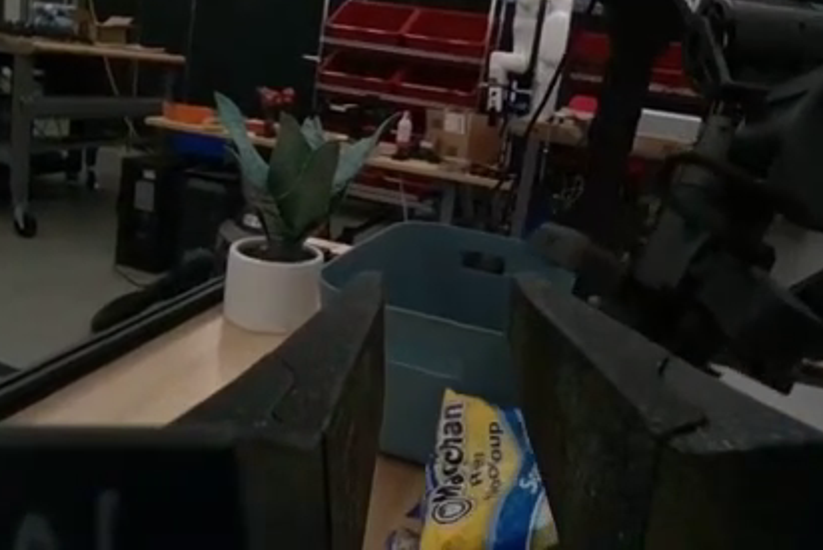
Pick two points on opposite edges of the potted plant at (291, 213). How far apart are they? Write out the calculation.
Actual size ≈ 21.6 cm
Edge pixels: (276, 331), (303, 121)
Size in pixels = sqrt((303 - 276)^2 + (331 - 121)^2) = 212 px
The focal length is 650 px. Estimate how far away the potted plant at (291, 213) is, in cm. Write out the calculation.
Distance = focal length * actual size / size in pixels = 650 * 21.6 / 212 = 66.2 cm
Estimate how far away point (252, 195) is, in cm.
67.0
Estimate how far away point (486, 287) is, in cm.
68.7
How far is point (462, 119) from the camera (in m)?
2.932
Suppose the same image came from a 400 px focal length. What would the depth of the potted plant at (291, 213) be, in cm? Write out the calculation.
Distance = focal length * actual size / size in pixels = 400 * 21.6 / 212 = 40.8 cm
